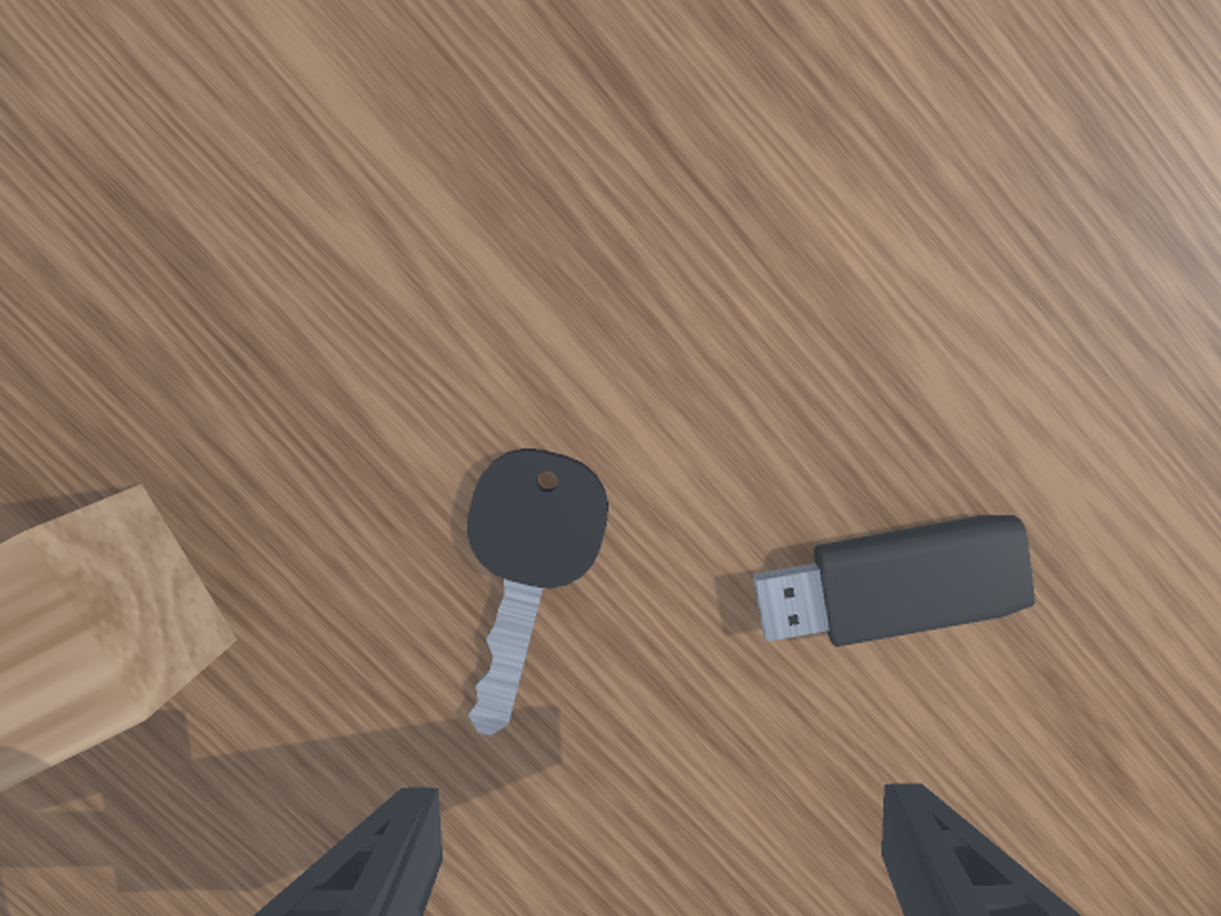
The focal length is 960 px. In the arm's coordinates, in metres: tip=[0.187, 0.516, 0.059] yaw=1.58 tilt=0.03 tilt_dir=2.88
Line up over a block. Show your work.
Block: pixel (42, 644)
Going straight down, the gripper lands at: (657, 676)
Error right in the image ≈ -0.095 m
Error up in the image ≈ 0.021 m
Image right, in the arm's axes = (cos(yaw), sin(yaw)) = (cos(1.58), sin(1.58)) = (-0.009, 1.000)
Image up, in the arm's axes = (-sin(yaw), cos(yaw)) = (-1.000, -0.009)
Move = error right × image right + error up × image up = -0.095 × (-0.009, 1.000) + 0.021 × (-1.000, -0.009) = (-0.020, -0.095) m
Goal = tip + move = (0.187, 0.516) + (-0.020, -0.095) = (0.167, 0.421) m
Length of the move = √((-0.020)² + (-0.095)²) = 0.097 m
Lined up before moving (within 0.02 m)? 0.097 ≥ 0.02, so no
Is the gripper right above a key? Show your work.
Key: pixel (529, 556)
Going straight down, the gripper lands at: (657, 676)
Error right in the image ≈ -0.023 m
Error up in the image ≈ 0.025 m
Image right, in the arm's axes = (cos(yaw), sin(yaw)) = (cos(1.58), sin(1.58)) = (-0.009, 1.000)
Image up, in the arm's axes = (-sin(yaw), cos(yaw)) = (-1.000, -0.009)
Move = error right × image right + error up × image up = -0.023 × (-0.009, 1.000) + 0.025 × (-1.000, -0.009) = (-0.025, -0.023) m
Goal = tip + move = (0.187, 0.516) + (-0.025, -0.023) = (0.162, 0.493) m
Length of the move = √((-0.025)² + (-0.023)²) = 0.034 m
Lined up (within 0.02 m)? 0.034 ≥ 0.02, so no
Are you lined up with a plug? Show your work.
Plug: pixel (901, 582)
Going straight down, the gripper lands at: (657, 676)
Error right in the image ≈ 0.044 m
Error up in the image ≈ 0.021 m
Image right, in the arm's axes = (cos(yaw), sin(yaw)) = (cos(1.58), sin(1.58)) = (-0.009, 1.000)
Image up, in the arm's axes = (-sin(yaw), cos(yaw)) = (-1.000, -0.009)
Move = error right × image right + error up × image up = 0.044 × (-0.009, 1.000) + 0.021 × (-1.000, -0.009) = (-0.021, 0.044) m
Goal = tip + move = (0.187, 0.516) + (-0.021, 0.044) = (0.166, 0.560) m
Length of the move = √((-0.021)² + 0.044²) = 0.049 m
Lined up (within 0.02 m)? 0.049 ≥ 0.02, so no
